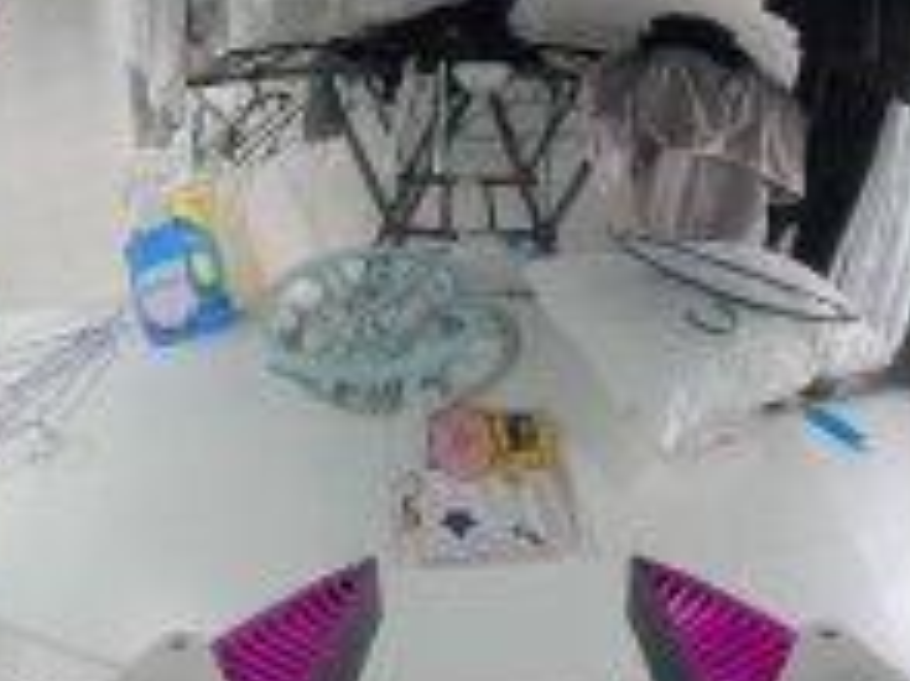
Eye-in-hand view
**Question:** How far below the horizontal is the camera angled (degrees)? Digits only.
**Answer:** 36

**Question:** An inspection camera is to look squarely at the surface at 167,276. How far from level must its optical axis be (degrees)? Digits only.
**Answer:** 1

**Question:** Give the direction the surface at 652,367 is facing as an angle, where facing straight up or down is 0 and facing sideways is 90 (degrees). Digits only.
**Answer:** 37

